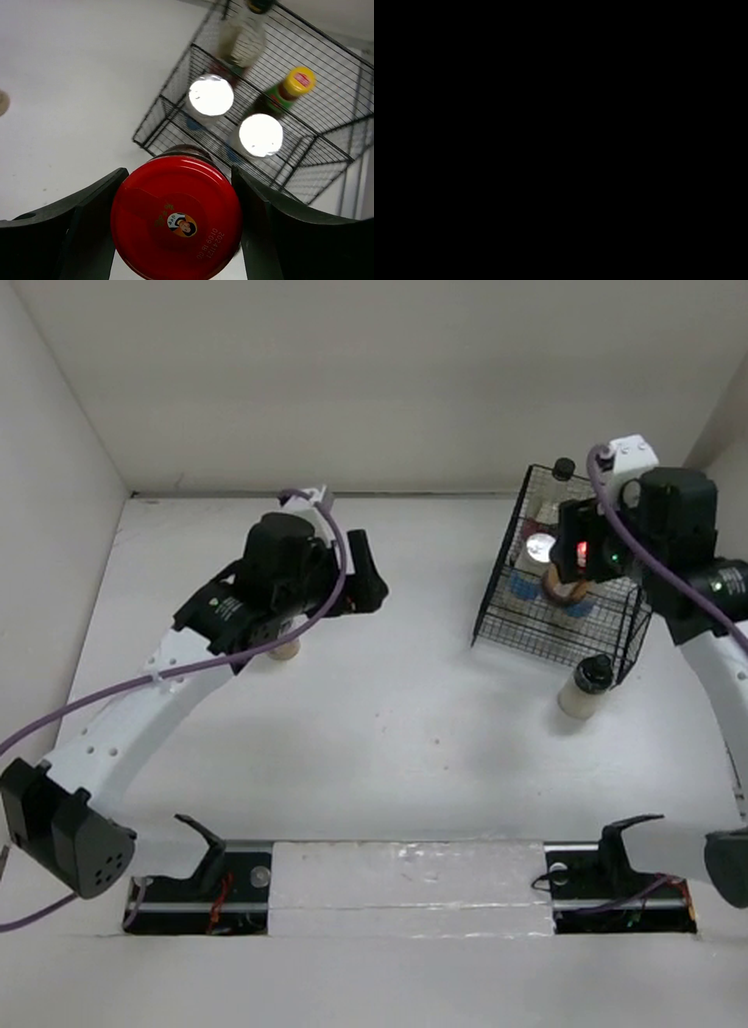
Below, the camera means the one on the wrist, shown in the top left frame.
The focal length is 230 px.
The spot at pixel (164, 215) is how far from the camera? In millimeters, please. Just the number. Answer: 104
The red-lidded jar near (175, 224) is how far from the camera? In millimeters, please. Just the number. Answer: 103
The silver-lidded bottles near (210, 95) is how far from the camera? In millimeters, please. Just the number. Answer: 295
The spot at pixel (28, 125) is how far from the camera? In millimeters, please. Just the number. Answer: 471
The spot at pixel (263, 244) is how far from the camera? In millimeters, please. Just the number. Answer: 83
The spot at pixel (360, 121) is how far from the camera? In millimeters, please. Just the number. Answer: 340
